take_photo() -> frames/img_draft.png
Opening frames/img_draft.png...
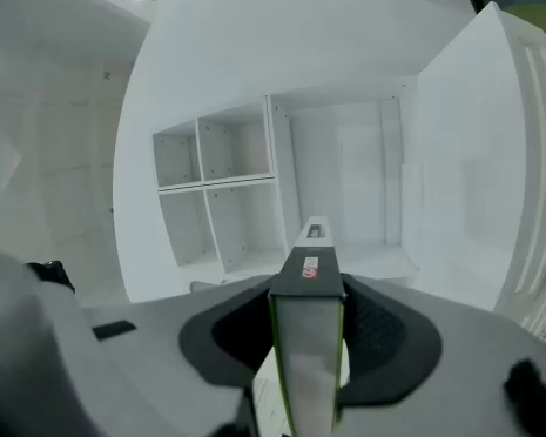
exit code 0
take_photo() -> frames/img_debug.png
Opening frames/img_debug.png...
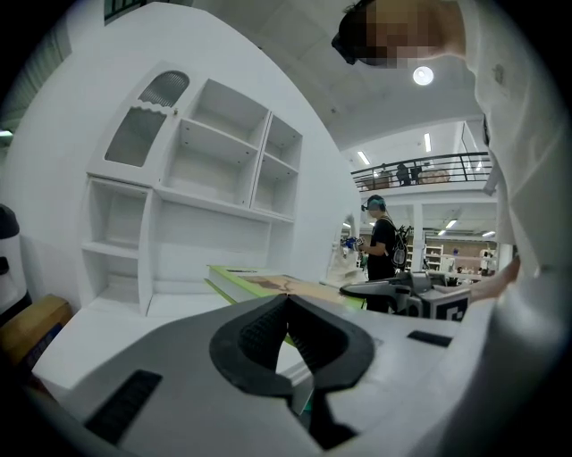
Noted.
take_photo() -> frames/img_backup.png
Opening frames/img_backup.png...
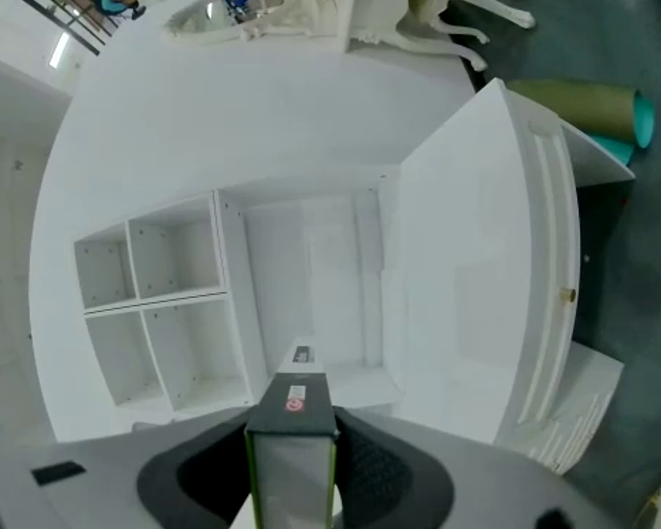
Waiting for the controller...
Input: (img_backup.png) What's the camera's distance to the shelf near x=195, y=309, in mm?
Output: 757 mm.
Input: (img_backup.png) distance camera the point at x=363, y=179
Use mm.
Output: 673 mm.
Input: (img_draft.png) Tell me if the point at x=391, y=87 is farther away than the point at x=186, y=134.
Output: Nope.
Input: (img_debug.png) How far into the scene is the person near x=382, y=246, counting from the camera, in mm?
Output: 1063 mm.
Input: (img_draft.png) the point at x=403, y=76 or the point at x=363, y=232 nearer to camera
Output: The point at x=403, y=76.
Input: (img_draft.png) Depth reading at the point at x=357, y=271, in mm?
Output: 652 mm.
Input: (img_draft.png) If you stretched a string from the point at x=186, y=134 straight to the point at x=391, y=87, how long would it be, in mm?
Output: 1018 mm.
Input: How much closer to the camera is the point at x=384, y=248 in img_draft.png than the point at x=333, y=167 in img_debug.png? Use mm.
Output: 897 mm.
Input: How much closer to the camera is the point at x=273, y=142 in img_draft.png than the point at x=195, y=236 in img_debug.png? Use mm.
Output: 94 mm.
